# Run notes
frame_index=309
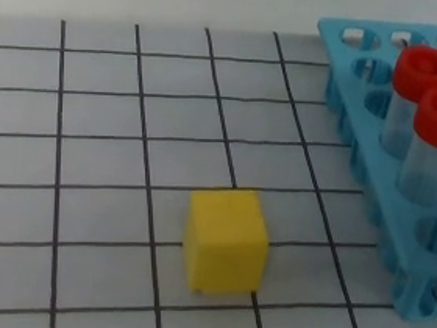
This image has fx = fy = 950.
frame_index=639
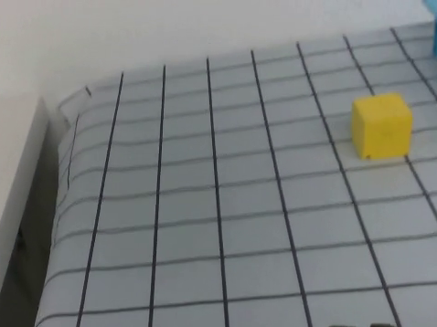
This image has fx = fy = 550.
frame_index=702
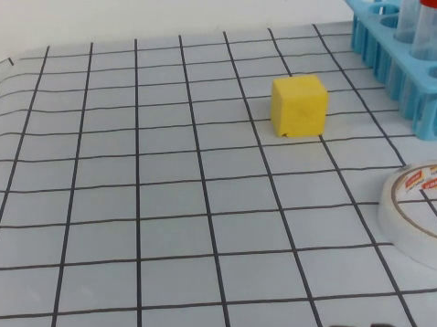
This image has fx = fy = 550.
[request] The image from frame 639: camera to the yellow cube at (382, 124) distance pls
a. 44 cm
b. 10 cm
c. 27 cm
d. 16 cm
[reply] a.
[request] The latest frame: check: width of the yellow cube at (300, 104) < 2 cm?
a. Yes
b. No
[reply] b.
